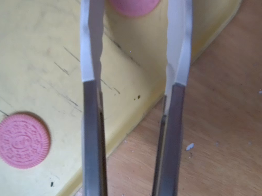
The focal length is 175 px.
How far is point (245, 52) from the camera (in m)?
0.14
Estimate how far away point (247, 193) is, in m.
0.16
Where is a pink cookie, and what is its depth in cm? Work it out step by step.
Position in the image: (22, 141)
Edge pixels: (3, 161), (42, 119)
Size in pixels = √((42 − 3)² + (161 − 119)²) = 57 px
Real size ≈ 4.5 cm
Depth = focal length × real size ÷ size in pixels = 175 × 4.5 ÷ 57 = 13.8 cm
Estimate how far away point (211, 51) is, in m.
0.14
